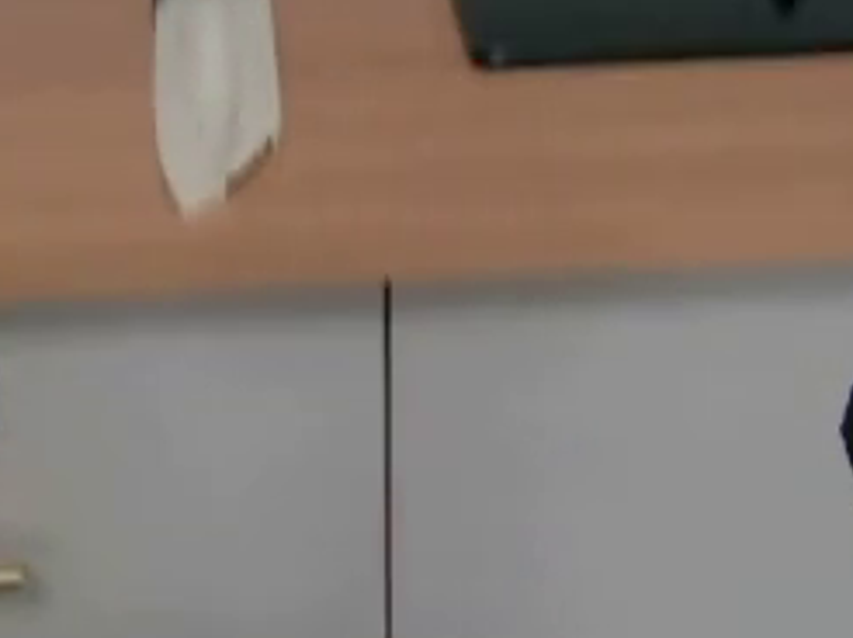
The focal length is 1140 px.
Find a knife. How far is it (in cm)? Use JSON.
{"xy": [216, 95], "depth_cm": 34.4}
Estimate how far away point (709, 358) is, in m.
0.382
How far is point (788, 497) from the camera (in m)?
0.444
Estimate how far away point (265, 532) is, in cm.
44.5
